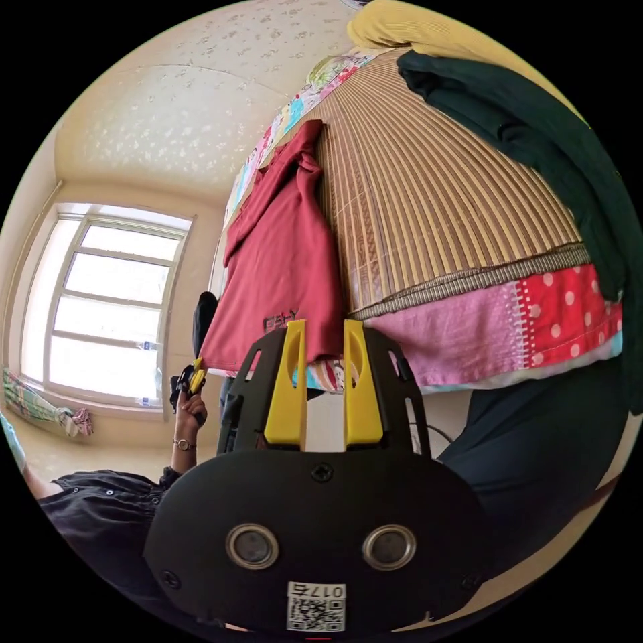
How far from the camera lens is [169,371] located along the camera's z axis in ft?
4.284

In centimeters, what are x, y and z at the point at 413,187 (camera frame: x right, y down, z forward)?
(9.4, -14.2, 14.6)

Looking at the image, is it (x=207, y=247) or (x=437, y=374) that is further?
(x=207, y=247)

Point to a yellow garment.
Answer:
(415, 27)

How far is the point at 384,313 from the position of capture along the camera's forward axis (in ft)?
0.535

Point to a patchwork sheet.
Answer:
(509, 321)

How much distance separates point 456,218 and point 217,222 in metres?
2.295

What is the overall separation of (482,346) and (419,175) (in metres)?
0.176

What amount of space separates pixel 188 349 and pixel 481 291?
1.867 metres

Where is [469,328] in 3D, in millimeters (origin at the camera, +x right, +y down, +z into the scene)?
(110, 0, 114)

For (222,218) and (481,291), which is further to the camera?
(222,218)

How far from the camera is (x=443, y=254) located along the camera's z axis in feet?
0.409

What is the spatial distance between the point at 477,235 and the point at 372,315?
115 millimetres

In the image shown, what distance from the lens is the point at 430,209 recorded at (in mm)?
134

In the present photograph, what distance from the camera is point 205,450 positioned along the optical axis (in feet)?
4.449

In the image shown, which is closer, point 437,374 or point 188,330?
point 437,374

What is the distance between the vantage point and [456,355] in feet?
0.410

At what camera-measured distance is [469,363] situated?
0.393ft

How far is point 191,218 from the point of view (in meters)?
1.551

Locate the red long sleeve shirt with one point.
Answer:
(281,248)
